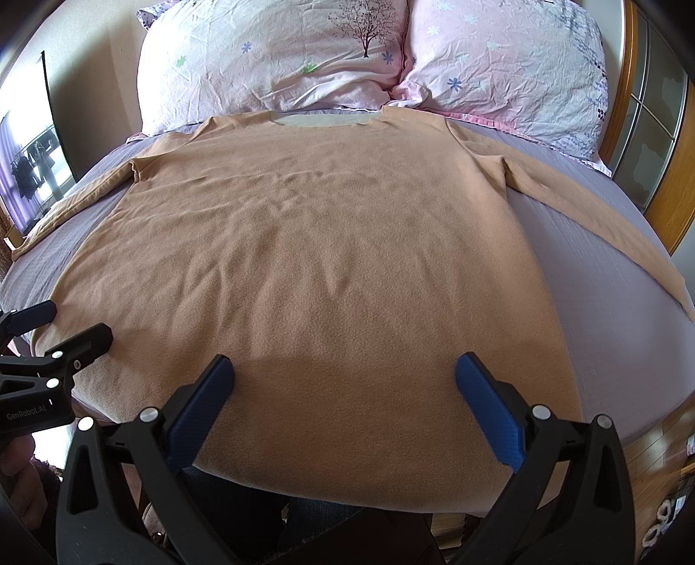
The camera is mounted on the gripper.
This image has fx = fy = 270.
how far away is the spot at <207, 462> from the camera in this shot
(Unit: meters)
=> The depth is 0.089 m.
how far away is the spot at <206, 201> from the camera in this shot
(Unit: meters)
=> The depth is 0.204 m.
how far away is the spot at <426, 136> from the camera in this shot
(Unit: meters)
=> The depth is 0.291 m.
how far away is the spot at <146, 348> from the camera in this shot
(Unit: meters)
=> The depth is 0.120 m.
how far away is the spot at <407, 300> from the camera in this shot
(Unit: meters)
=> The depth is 0.143 m.
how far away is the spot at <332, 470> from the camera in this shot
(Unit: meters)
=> The depth is 0.091 m.
